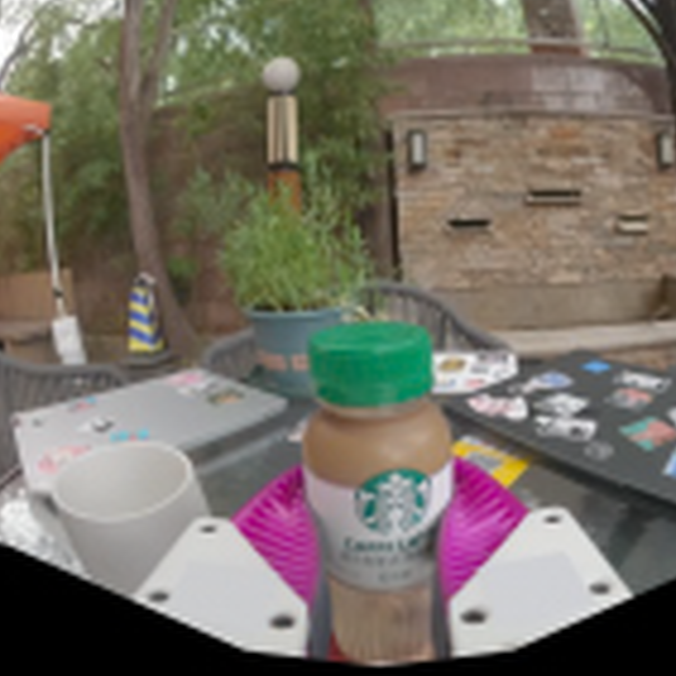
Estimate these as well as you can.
What's the camera's distance to the spot at pixel 558,294?
Answer: 10.0ft
I'd like the distance from the camera to the spot at pixel 529,409.
Answer: 1.3ft
Which is further off, the spot at pixel 424,74 or the spot at pixel 179,309?
Answer: the spot at pixel 179,309
Farther one, the spot at pixel 342,160 or the spot at pixel 117,270?
Answer: the spot at pixel 117,270
Can you estimate how far the spot at pixel 333,88 is from the spot at pixel 117,270?
Answer: 8.9ft
Is the gap between the camera and the spot at pixel 333,88 smaller than 6.2ft?
Answer: no
